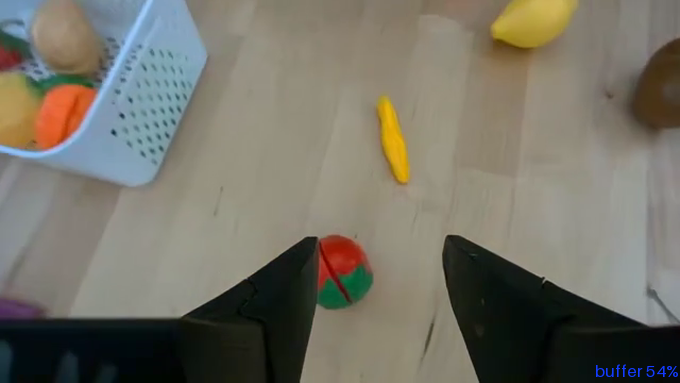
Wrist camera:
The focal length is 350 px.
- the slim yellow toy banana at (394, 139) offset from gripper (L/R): 0.026 metres to the right
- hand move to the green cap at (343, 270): 0.011 metres to the left, 0.049 metres down, 0.068 metres forward
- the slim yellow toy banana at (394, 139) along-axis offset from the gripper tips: 0.151 metres
